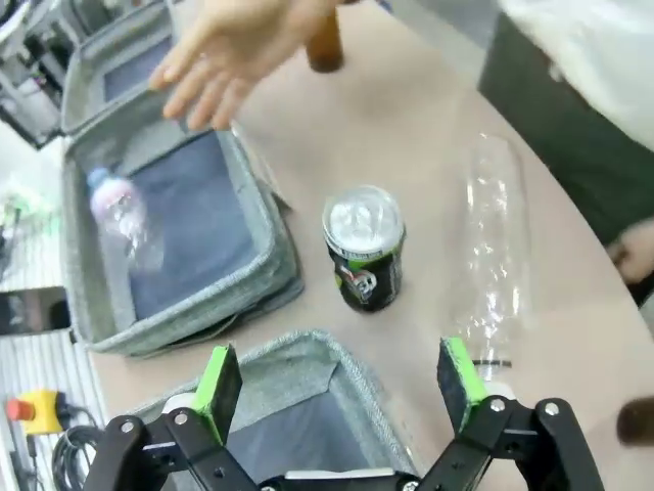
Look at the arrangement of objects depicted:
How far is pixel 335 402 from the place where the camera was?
1.028ft

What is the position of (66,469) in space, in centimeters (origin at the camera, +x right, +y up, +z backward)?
(-41.6, -34.5, -41.3)

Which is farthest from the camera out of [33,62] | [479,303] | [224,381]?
[33,62]

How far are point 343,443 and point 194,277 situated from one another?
229mm

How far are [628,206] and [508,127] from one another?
0.611 feet

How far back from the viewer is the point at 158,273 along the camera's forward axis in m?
0.393

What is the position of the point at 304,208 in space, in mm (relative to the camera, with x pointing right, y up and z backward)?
(-26, 50, -411)

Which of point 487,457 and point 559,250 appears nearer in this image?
point 487,457

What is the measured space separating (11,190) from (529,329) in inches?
37.46

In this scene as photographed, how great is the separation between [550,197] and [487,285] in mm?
177

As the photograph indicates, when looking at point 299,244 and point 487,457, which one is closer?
point 487,457

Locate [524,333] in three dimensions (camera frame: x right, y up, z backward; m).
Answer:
(0.194, -0.080, -0.325)

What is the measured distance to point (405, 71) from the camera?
0.484 metres

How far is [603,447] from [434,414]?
19.2 centimetres

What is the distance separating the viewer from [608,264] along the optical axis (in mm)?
336

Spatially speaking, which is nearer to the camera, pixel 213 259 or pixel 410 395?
pixel 410 395

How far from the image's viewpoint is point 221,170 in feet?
1.430

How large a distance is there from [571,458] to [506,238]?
0.836 feet

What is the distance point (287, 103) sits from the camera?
0.481 meters

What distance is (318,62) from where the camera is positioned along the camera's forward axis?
0.484 meters

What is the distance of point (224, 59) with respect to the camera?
261mm

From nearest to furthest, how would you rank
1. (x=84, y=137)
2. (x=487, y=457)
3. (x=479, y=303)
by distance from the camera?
1. (x=487, y=457)
2. (x=479, y=303)
3. (x=84, y=137)

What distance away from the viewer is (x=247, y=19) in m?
0.230
